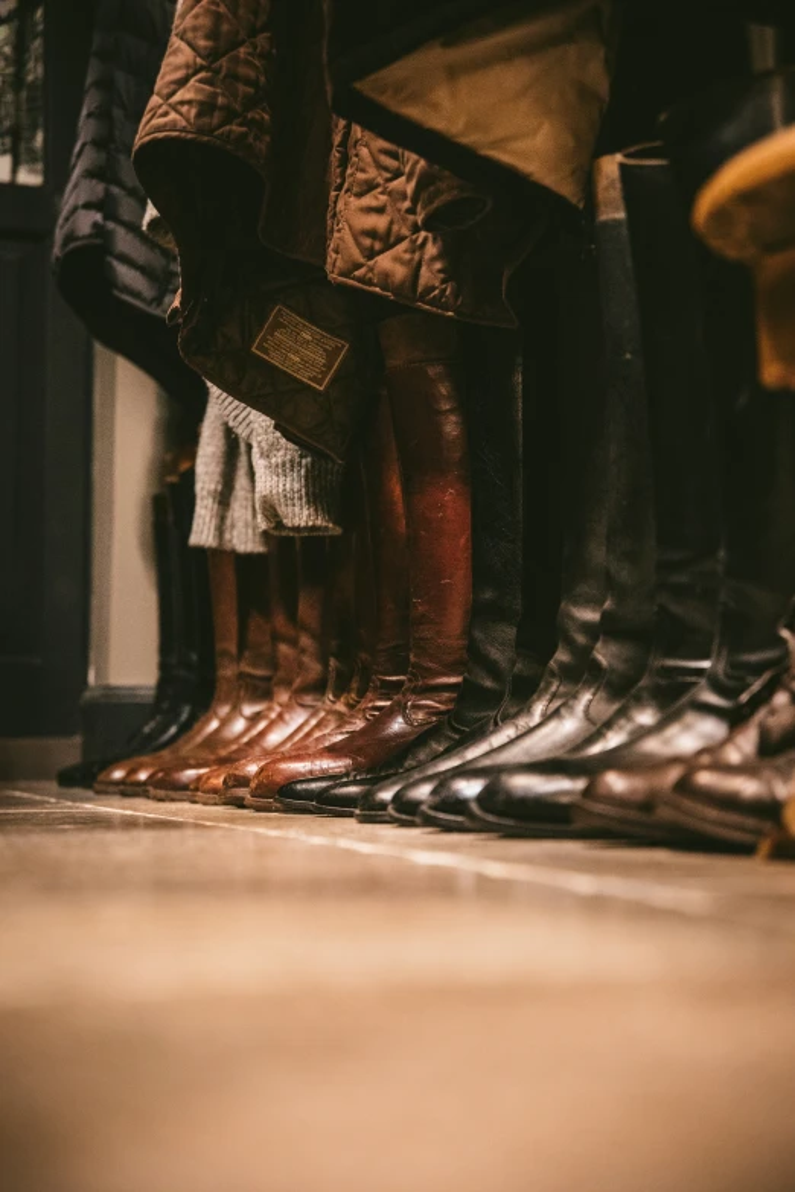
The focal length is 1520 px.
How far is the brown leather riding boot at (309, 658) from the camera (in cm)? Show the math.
Edge pixels: (367, 542), (220, 803)
Physical span ≈ 41.4 cm
Span in the image = √((367 - 220)² + (803 - 542)²) = 300 px
Depth = focal length × physical span / span in the image = 1520 × 41.4 / 300 = 209.8 cm
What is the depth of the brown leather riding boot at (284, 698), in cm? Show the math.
Edge pixels: (327, 540), (173, 798)
Physical span ≈ 45.4 cm
Span in the image = √((327 - 173)² + (798 - 540)²) = 300 px
Depth = focal length × physical span / span in the image = 1520 × 45.4 / 300 = 230.0 cm
